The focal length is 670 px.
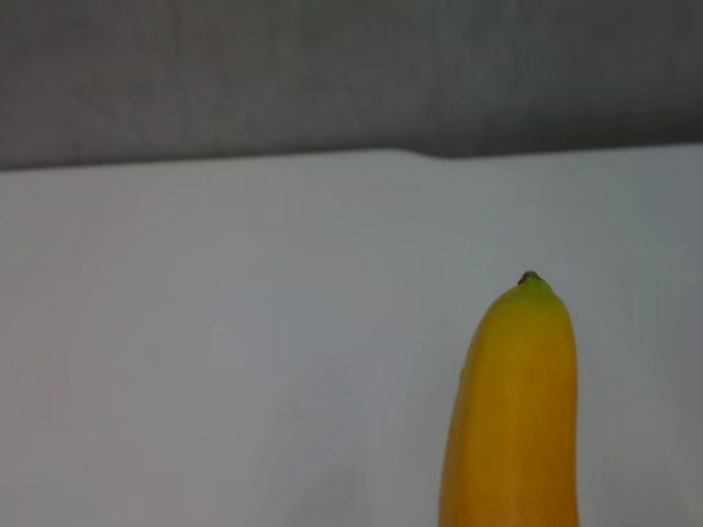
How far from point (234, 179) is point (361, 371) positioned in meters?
0.241

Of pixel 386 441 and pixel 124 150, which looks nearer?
pixel 386 441

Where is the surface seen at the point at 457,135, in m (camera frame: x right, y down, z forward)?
(0.096, -0.111, 0.569)

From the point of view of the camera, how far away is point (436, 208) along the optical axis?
1.658 feet

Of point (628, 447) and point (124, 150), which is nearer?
point (628, 447)

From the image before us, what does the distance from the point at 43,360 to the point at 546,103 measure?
42.4 centimetres

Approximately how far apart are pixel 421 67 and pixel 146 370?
1.031 feet

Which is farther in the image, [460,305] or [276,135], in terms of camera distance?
[276,135]

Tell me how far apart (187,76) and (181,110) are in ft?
0.095

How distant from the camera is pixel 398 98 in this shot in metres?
0.545

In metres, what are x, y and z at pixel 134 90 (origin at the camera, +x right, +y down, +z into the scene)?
(-0.164, -0.138, 0.526)

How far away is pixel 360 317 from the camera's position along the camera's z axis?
411 millimetres

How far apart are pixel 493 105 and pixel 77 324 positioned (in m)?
0.361

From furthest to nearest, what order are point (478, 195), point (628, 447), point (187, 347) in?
point (478, 195), point (187, 347), point (628, 447)

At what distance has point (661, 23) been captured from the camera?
522mm

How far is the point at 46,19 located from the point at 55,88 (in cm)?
5.3

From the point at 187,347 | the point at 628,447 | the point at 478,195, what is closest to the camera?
the point at 628,447

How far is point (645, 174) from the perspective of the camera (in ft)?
1.732

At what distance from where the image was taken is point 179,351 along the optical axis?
0.394 metres

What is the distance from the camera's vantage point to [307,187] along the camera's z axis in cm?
53.6

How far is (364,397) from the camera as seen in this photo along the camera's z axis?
1.177 ft

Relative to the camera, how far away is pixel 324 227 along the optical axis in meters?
0.491

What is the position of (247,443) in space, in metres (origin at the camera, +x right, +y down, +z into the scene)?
(-0.049, 0.089, 0.339)
